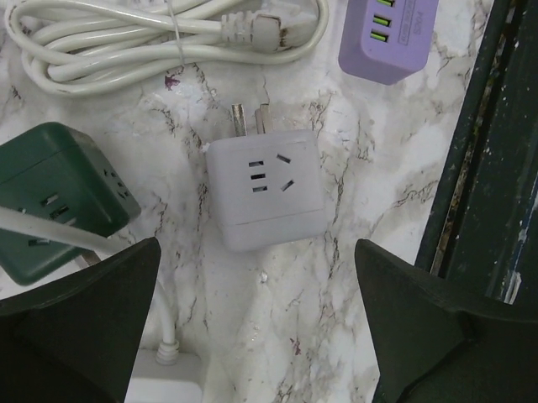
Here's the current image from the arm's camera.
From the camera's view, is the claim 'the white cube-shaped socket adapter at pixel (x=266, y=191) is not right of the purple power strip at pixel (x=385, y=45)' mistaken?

no

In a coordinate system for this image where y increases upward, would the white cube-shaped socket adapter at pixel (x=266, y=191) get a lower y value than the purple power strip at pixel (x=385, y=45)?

yes

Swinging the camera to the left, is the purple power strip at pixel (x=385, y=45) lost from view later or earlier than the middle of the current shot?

earlier

